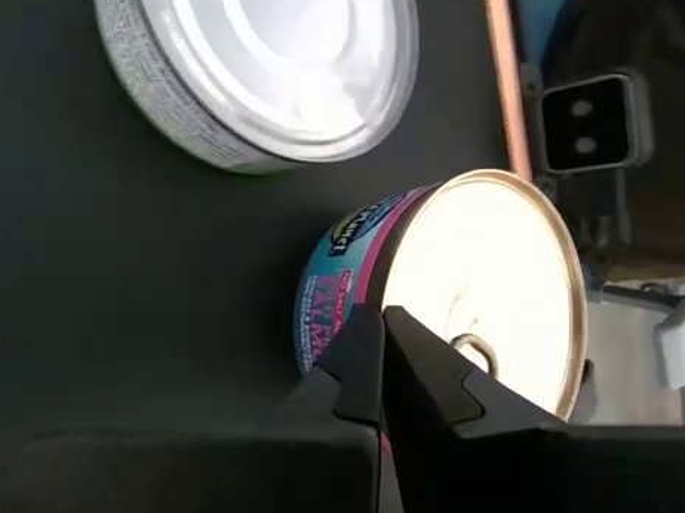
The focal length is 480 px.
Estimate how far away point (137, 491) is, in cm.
3.6
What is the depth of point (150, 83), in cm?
10.3
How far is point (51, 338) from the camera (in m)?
0.116
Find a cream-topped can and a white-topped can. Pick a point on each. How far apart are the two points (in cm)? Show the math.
Cream-topped can: pixel (457, 252), depth ≈ 12.4 cm
White-topped can: pixel (266, 63), depth ≈ 11.9 cm
Offset in the image plane ≈ 6.8 cm
Depth offset = 12.4 - 11.9 = 0.5 cm
Straight-line distance = √(offset in the image plane² + depth offset²) = √(6.8² + 0.5²) = 6.8 cm
